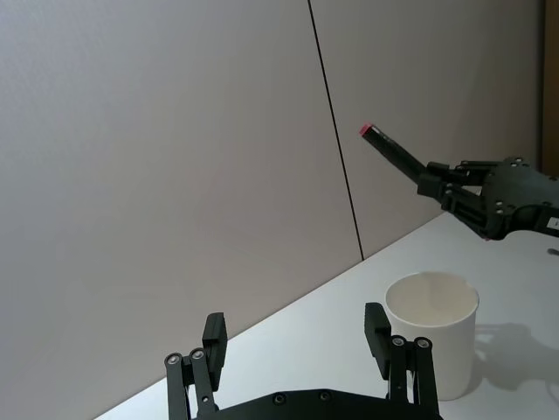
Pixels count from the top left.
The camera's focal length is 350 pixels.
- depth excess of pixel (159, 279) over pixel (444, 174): 16 centimetres.
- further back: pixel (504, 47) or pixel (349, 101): Pixel (504, 47).
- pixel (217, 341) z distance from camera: 16 centimetres.
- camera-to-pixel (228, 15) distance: 44 centimetres.
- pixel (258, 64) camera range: 47 centimetres.
